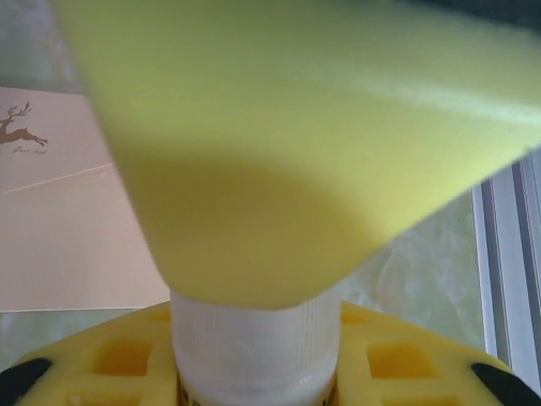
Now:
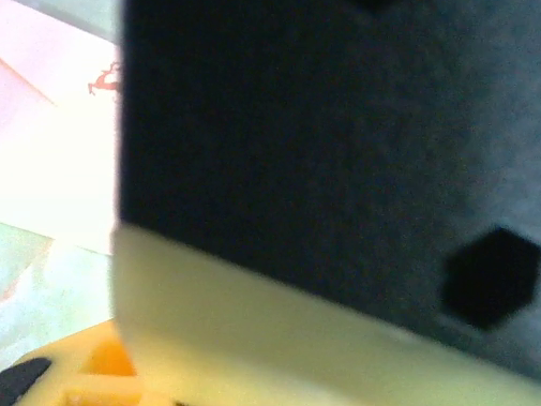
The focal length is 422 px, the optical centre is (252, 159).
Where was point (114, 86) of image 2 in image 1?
[18, 134]
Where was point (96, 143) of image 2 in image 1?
[16, 201]
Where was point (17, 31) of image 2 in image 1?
out of view
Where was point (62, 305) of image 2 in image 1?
hidden
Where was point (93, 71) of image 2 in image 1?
out of view
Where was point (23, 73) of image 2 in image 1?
out of view
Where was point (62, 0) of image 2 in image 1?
out of view
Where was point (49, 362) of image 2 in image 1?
on the gripper
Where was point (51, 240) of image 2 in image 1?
out of view
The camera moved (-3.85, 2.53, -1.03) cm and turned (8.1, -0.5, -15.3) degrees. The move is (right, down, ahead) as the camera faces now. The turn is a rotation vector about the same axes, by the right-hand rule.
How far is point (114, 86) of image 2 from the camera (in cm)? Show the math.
In image 1: (18, 134)
Lens distortion: small
Without the rotation = (18, 134) rotated by (-8.1, 0.5, 15.3) degrees = (32, 133)
Parallax in x = 32 - 114 = -82 px
Pixels from centre = 32 - 252 = -220 px
Depth = (focal length * move right - pixels from centre * move ahead) / parallax = (422 * (-3.85) - (-220) * (-1.03)) / (-82) = (-1624.7 - 226.6) / (-82) = -1851.3 / (-82) = 22.6 cm
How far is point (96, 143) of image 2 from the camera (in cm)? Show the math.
In image 1: (16, 201)
Lens distortion: small
Without the rotation = (16, 201) rotated by (-8.1, 0.5, 15.3) degrees = (7, 197)
Parallax in x = 7 - 96 = -89 px
Pixels from centre = 7 - 252 = -245 px
Depth = (focal length * move right - pixels from centre * move ahead) / parallax = (422 * (-3.85) - (-245) * (-1.03)) / (-89) = (-1624.7 - 252.35) / (-89) = -1877.05 / (-89) = 21.1 cm
